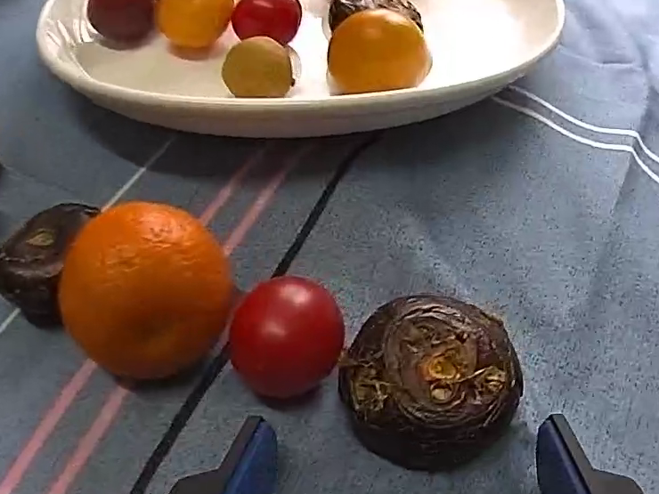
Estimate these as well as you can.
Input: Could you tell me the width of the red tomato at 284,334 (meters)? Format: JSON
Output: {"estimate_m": 0.029}
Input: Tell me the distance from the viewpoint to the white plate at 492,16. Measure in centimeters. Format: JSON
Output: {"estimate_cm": 25.9}
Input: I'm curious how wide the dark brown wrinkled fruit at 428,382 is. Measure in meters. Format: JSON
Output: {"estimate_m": 0.041}
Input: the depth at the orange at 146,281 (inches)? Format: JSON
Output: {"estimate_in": 4.5}
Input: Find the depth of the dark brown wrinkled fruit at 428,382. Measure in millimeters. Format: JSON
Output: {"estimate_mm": 124}
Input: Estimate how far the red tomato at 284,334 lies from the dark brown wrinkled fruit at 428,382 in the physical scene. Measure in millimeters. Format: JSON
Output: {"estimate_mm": 35}
